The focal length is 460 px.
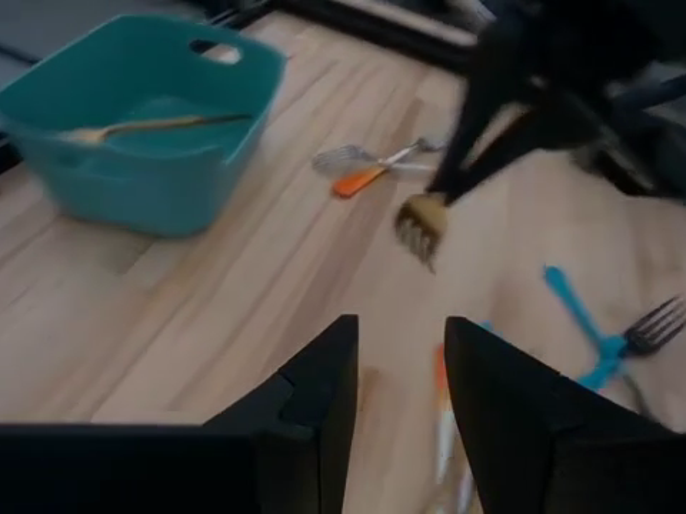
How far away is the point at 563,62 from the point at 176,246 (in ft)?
0.871

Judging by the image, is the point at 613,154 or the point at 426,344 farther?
the point at 426,344

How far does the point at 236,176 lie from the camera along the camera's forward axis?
35.2cm

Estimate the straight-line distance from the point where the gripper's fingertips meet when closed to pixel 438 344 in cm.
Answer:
21.9

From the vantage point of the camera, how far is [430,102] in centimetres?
57.4

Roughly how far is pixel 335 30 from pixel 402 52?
0.101 m

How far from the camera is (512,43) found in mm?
208

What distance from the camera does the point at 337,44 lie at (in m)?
0.631

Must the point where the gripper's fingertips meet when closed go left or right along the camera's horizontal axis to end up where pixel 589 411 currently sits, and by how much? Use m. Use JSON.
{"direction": "right", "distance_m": 0.018}

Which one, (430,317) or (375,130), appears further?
(375,130)

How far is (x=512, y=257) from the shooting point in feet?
1.310

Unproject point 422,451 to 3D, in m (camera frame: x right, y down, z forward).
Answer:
(0.046, 0.112, 0.263)

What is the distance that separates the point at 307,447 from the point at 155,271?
0.285 m

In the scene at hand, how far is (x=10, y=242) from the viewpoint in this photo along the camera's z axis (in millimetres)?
306

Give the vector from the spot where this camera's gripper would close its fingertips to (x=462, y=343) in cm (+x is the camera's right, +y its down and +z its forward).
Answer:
(0.8, -0.3, -2.0)

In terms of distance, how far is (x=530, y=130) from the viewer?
0.226 metres

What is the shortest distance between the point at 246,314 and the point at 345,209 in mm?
138

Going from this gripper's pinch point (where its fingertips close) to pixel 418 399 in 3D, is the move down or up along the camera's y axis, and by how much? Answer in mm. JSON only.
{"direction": "down", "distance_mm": 69}

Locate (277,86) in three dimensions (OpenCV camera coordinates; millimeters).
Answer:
(-57, -152, 415)

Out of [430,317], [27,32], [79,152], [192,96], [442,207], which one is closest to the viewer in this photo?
[442,207]

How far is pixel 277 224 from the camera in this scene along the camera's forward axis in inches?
14.46

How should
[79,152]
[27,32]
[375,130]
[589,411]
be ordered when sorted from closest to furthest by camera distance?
[589,411], [79,152], [375,130], [27,32]

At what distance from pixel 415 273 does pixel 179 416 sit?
19.5 cm

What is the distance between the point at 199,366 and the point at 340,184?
0.208 m

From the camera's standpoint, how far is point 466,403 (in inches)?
3.48

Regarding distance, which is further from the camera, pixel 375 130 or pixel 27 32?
pixel 27 32

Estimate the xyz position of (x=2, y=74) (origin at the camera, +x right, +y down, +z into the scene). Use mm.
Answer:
(-1323, -708, 1855)
